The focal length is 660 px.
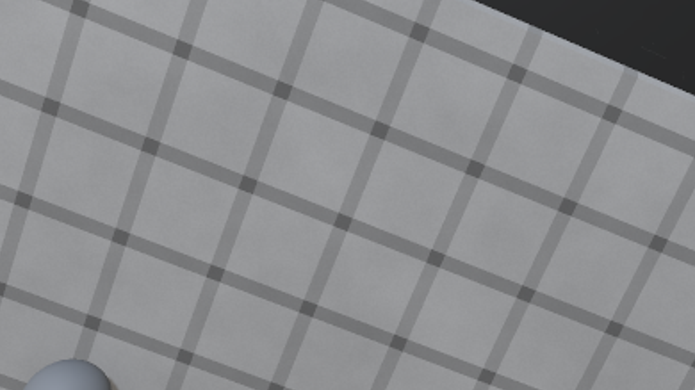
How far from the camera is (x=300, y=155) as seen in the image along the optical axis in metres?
0.210

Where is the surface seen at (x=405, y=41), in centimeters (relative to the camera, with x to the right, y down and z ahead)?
(1.8, -4.7, 19.8)

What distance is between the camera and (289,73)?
0.205 m

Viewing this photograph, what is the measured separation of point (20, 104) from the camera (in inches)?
8.55

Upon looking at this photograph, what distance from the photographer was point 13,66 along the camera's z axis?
0.703 feet

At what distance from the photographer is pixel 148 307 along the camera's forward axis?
229 mm

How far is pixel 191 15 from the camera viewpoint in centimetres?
20.4

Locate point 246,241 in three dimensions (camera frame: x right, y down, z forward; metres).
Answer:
(-0.032, 0.015, 0.220)

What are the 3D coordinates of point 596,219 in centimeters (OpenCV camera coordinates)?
(8.0, 0.8, 20.4)

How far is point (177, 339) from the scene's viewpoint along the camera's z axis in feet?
0.759

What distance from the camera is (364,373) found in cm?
22.7

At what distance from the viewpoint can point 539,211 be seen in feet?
0.674
